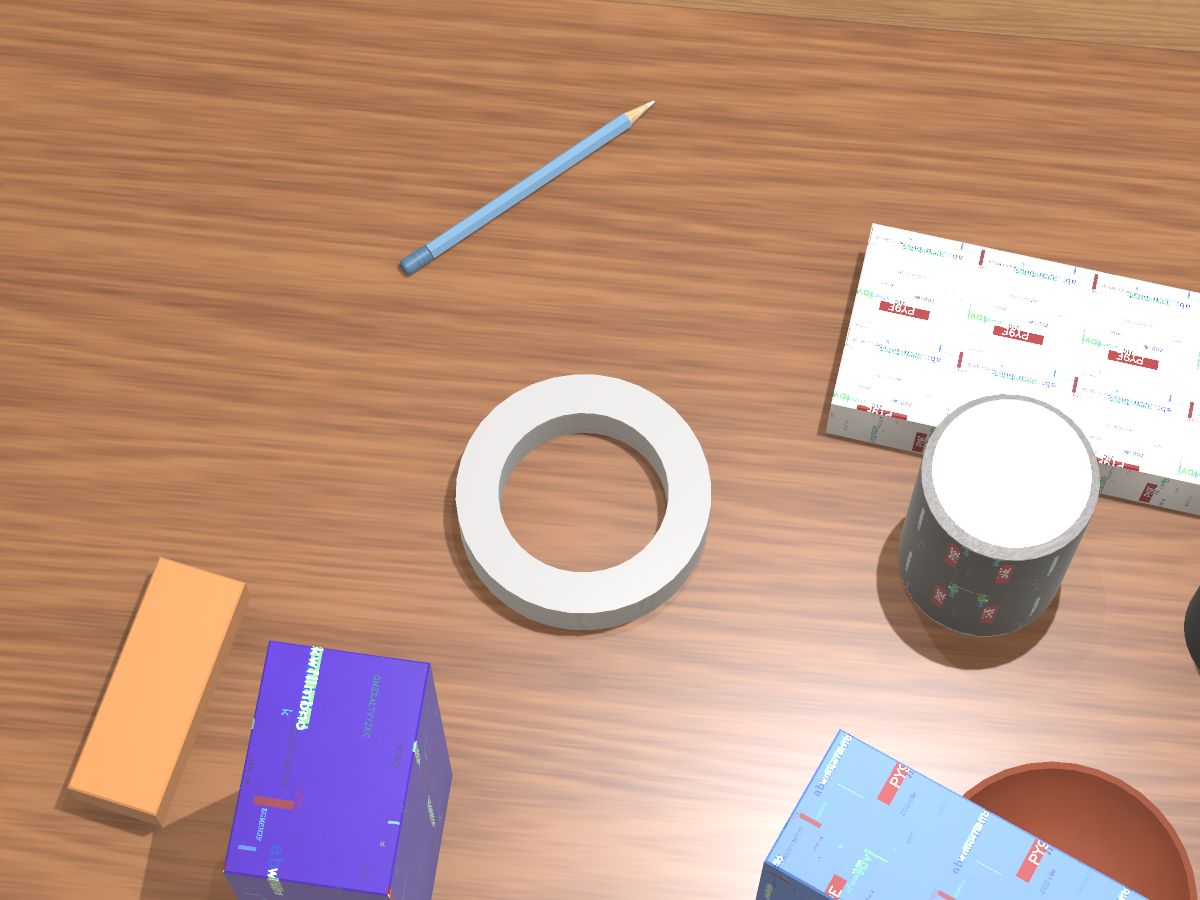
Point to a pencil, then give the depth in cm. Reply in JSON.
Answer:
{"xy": [520, 190], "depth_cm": 132.6}

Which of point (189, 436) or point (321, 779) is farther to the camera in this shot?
point (189, 436)

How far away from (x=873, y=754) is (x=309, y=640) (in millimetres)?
401

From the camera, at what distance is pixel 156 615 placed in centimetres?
123.4

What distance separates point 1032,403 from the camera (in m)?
1.174

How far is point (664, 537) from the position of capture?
4.081 ft

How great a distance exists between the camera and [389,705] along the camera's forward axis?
3.506ft

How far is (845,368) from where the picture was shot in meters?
1.260

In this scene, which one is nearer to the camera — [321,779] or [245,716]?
[321,779]

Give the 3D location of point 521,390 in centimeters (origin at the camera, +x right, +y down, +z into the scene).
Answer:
(-3.5, -2.7, 127.0)

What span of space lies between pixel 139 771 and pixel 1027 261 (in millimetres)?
458

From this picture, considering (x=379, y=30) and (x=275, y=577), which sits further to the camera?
(x=379, y=30)

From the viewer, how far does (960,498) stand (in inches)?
45.61

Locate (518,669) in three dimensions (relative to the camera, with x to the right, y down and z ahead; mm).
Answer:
(-36, 97, 1247)

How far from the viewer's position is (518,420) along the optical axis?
1.265 m

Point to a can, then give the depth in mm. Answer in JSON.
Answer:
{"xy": [997, 514], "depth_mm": 1156}

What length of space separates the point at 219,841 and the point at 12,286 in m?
0.287

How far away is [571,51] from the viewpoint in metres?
1.362

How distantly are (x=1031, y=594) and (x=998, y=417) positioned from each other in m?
0.083
